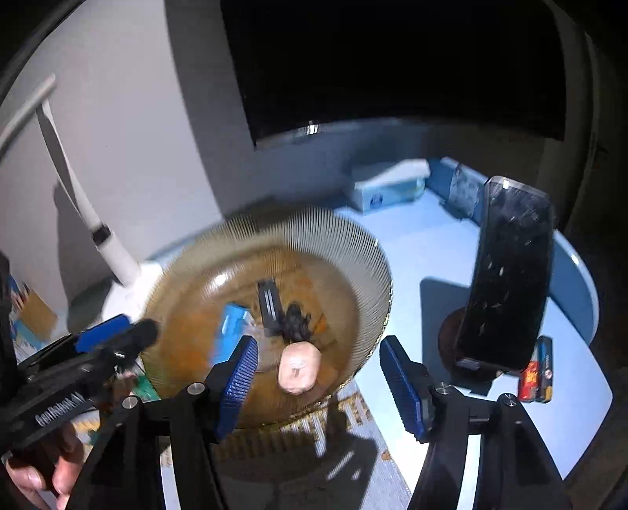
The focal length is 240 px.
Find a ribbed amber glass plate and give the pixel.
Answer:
(353, 251)

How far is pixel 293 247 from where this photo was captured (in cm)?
33.9

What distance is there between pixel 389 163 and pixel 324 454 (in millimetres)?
426

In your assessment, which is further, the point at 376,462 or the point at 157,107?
the point at 157,107

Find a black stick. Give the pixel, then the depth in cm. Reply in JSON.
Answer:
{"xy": [269, 304], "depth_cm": 27.9}

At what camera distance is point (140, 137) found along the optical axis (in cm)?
26.0

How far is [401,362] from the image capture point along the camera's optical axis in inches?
3.64

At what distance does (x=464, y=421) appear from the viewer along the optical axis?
0.06 m

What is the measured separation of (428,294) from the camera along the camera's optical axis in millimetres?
271

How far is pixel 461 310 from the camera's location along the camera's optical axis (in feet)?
0.81

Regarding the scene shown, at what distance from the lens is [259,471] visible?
16.3 cm

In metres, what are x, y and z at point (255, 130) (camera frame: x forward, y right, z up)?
(0.247, -0.074, 0.179)

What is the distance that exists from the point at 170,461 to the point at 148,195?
40.3 cm

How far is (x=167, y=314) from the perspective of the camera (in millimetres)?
250

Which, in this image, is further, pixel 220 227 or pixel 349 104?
pixel 220 227

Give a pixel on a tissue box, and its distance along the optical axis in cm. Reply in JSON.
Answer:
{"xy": [386, 186], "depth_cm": 37.6}

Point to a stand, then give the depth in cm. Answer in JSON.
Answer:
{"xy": [506, 275], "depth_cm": 14.8}

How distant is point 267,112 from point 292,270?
0.21 meters

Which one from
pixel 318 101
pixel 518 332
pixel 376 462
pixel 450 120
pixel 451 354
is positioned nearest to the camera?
pixel 518 332

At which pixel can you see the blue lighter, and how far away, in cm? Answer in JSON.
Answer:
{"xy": [232, 325], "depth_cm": 23.6}

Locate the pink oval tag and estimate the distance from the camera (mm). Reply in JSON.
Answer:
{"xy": [298, 370], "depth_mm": 215}

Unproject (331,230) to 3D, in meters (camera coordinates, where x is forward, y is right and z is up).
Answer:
(0.294, 0.019, 0.058)

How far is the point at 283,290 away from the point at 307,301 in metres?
0.04
